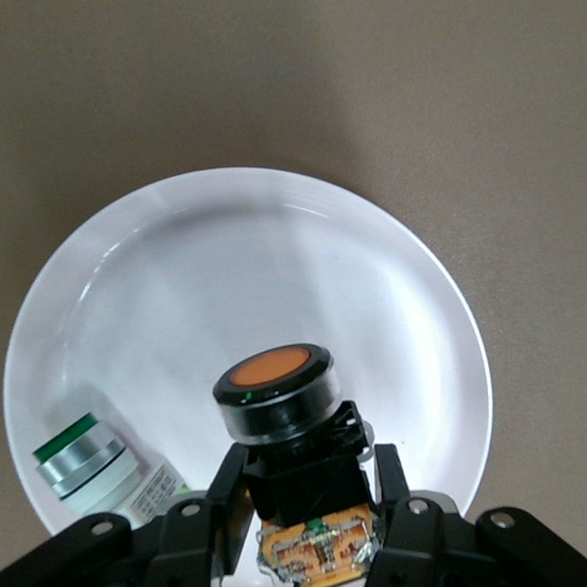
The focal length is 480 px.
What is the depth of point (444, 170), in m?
0.18
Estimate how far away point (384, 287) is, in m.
0.18
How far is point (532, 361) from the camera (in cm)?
19.5
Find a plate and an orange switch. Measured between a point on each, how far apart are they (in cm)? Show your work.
Plate: at (268, 270), depth ≈ 18.7 cm
Orange switch: at (281, 410), depth ≈ 12.4 cm
Offset across the image ≈ 4.2 cm
Depth offset = 18.7 - 12.4 = 6.3 cm
Total distance = sqrt(offset across the image^2 + depth offset^2) = sqrt(4.2^2 + 6.3^2) = 7.6 cm
